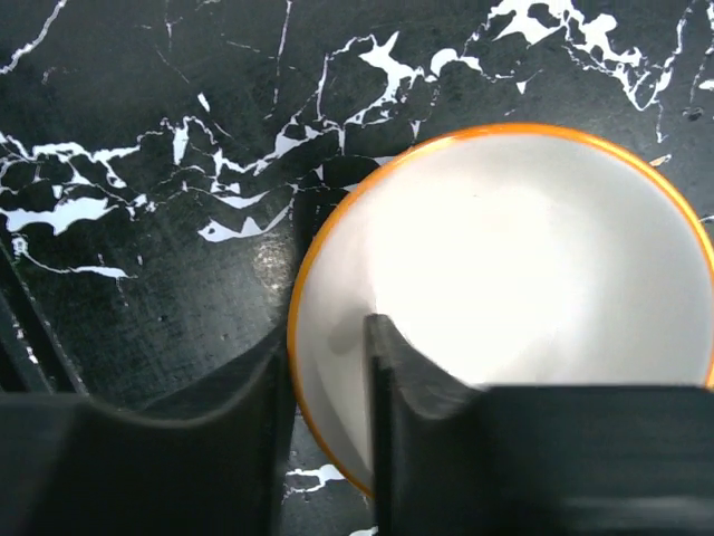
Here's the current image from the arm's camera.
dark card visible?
no
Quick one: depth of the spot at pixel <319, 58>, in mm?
Measured from the camera, the spot at pixel <319, 58> is 147 millimetres away.
